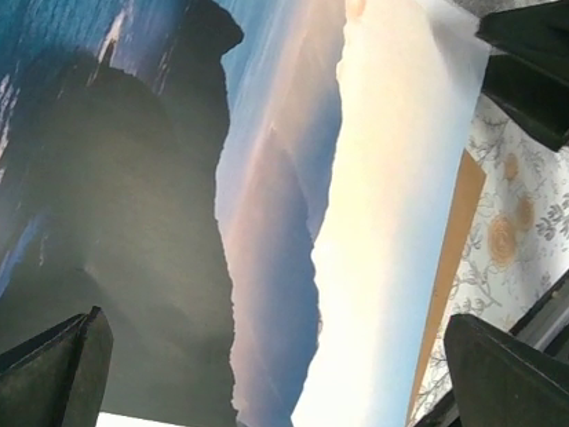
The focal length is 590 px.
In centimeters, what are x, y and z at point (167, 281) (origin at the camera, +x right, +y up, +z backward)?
(-4.8, -2.8, -24.2)

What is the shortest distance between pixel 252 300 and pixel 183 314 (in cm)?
3.6

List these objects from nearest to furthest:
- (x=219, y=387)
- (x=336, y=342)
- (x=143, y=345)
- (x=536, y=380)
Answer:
(x=536, y=380) < (x=143, y=345) < (x=219, y=387) < (x=336, y=342)

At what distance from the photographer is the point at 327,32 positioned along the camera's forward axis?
310mm

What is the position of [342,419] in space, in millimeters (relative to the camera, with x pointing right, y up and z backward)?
(30, -108, -305)

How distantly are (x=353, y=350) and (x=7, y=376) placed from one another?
23.8cm

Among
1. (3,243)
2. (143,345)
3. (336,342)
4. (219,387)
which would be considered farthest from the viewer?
(336,342)

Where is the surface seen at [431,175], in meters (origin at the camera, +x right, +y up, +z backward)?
(0.091, 0.023, -0.367)

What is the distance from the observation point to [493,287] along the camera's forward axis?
0.418 m

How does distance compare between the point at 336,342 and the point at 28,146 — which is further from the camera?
the point at 336,342

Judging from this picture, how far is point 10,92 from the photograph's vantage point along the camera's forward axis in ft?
0.673

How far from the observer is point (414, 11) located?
1.190 ft

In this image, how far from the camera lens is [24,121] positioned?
0.207m

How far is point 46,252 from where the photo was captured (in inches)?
8.28

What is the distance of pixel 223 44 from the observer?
0.266 meters

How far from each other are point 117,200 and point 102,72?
0.160ft

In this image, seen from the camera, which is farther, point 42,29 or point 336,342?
point 336,342

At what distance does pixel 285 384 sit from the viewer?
28.2 cm

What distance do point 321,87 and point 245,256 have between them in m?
0.099

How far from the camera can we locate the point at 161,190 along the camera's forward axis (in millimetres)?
242

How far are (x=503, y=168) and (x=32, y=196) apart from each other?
1.097 feet

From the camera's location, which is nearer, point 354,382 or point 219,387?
point 219,387
